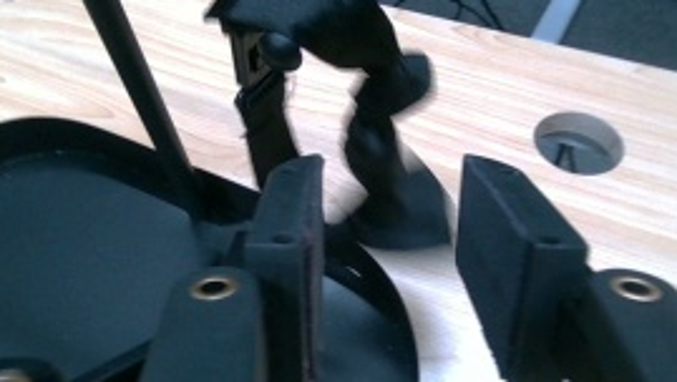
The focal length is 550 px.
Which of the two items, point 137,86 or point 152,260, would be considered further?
point 152,260

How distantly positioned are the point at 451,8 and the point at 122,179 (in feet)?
4.333

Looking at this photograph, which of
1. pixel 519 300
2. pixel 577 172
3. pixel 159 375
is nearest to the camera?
pixel 159 375

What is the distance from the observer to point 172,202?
0.299m

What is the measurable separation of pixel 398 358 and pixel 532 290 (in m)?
0.173

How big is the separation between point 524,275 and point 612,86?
310mm

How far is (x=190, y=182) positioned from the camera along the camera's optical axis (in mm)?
264

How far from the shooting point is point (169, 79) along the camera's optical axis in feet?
1.217

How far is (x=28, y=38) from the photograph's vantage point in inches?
16.10

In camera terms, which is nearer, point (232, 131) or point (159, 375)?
point (159, 375)

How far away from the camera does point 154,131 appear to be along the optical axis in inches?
9.27

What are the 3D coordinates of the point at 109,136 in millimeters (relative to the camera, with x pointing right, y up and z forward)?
(-124, 29, 298)

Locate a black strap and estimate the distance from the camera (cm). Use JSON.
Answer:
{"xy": [318, 21], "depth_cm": 10.4}

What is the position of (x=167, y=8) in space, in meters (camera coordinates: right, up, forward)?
(-0.132, 0.141, 0.422)

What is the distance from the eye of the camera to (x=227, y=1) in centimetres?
10.5

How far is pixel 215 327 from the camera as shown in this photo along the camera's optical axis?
0.209 feet

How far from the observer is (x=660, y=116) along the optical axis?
1.048 feet

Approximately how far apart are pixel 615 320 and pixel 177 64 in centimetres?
36.3
